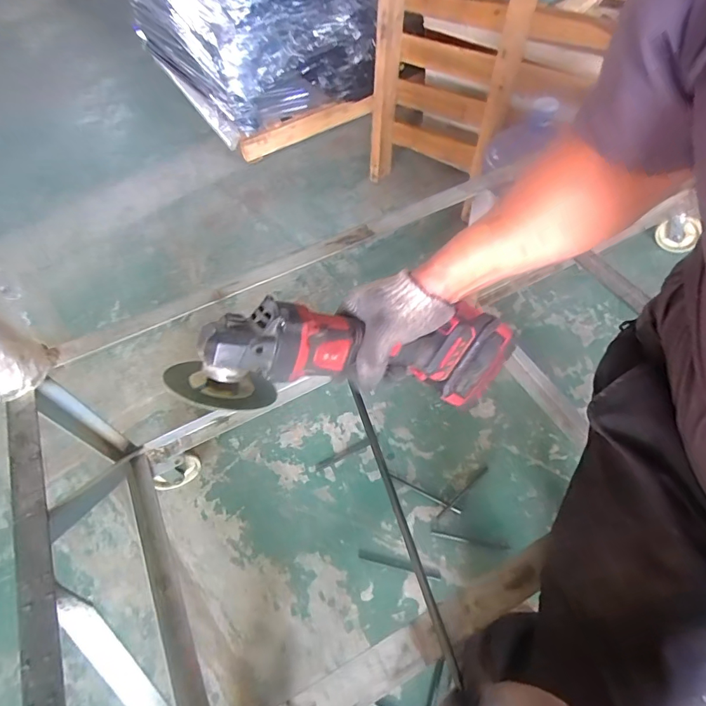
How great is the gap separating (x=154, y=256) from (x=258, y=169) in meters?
0.61

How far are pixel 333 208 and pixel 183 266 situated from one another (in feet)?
1.96

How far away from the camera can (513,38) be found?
115.7 cm

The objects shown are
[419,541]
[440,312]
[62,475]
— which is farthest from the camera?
[62,475]

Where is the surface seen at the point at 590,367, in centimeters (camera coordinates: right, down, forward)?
(68.7, 4.3, 124.7)

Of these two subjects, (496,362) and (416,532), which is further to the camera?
(416,532)

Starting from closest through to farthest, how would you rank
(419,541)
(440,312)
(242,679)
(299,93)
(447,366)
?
(440,312)
(447,366)
(242,679)
(419,541)
(299,93)

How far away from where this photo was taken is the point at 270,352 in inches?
14.99

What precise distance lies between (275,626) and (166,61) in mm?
2272

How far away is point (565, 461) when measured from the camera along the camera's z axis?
108.5 centimetres

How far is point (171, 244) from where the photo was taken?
5.411 ft

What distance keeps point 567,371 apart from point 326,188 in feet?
3.84

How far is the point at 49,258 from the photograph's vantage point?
1.40 m

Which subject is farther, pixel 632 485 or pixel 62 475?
pixel 62 475

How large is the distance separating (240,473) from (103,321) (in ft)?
2.29

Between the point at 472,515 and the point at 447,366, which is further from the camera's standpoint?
the point at 472,515

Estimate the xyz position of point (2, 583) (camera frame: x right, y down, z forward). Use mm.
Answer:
(-782, 513, 959)

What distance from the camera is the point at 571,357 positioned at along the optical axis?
130.7cm

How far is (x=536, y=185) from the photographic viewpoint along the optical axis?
1.334 feet

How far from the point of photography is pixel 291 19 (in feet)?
4.95

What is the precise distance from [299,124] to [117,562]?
1.76 meters

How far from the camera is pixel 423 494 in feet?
3.47

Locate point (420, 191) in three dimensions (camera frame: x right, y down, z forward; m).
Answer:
(0.270, -0.645, 1.724)
